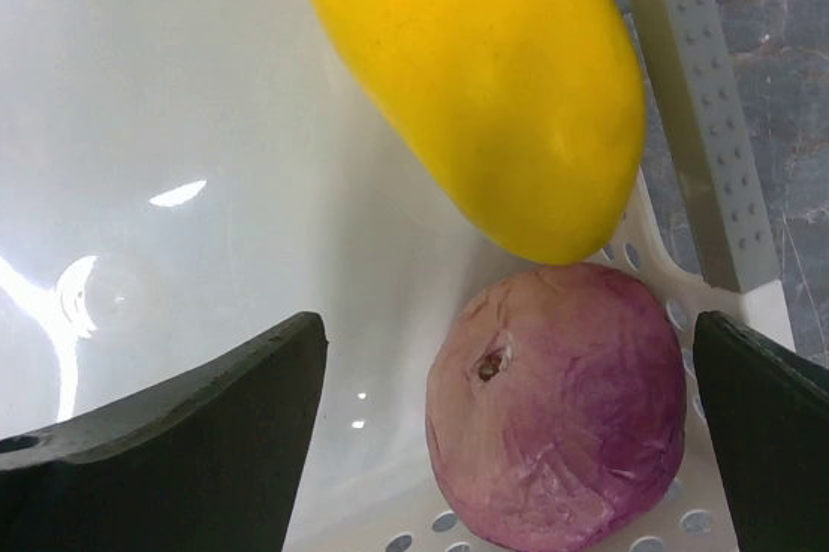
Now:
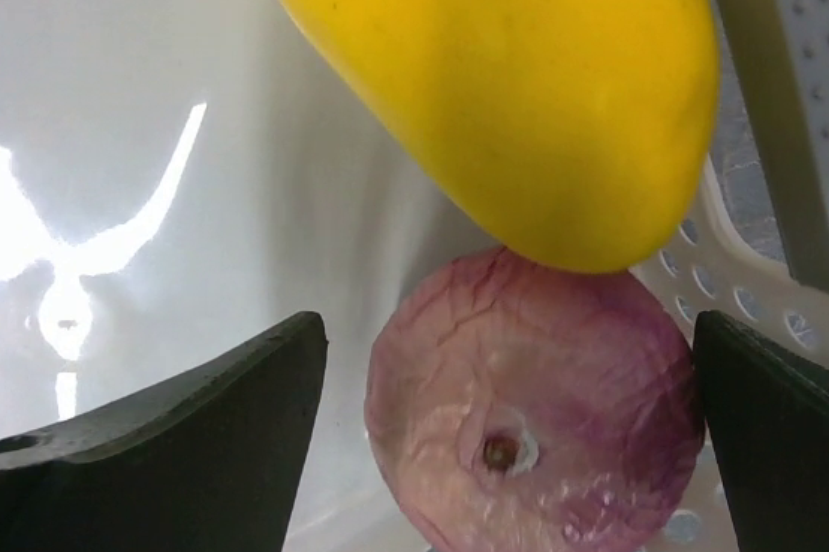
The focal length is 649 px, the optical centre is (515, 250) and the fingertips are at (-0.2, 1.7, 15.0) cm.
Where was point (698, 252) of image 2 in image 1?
[642, 275]
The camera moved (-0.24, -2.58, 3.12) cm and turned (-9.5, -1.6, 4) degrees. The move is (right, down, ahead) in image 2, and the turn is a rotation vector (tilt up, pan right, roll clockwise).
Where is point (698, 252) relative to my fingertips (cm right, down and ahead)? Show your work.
Match in image 1: (642, 275)
Lens distortion: small
With the camera's turn undone = (642, 275) rotated by (9.5, 1.6, -4) degrees = (660, 157)
Shift in y = 157 - 252 = -95 px
Pixels from centre = 157 - 250 = -93 px
Depth = (focal length * move down - pixels from centre * move ahead) / shift = (649 * (-2.58) - (-93) * 3.12) / (-95) = (-1674.42 - (-290.16)) / (-95) = -1384.26 / (-95) = 14.6 cm
Right of the camera = (x - centre x) * depth / focal length = (698 - 515) * 14.6 / 649 = 4.1 cm
Down from the camera = (y - centre y) * depth / focal length = (252 - 250) * 14.6 / 649 = 0.0 cm
From the fingertips = (right, down, depth) - fingertips = (4.1, 0.0, 14.6) - (-0.2, 1.7, 15.0) = (4.3, -1.7, -0.4) cm
If I closed now, would that point be between the fingertips? maybe
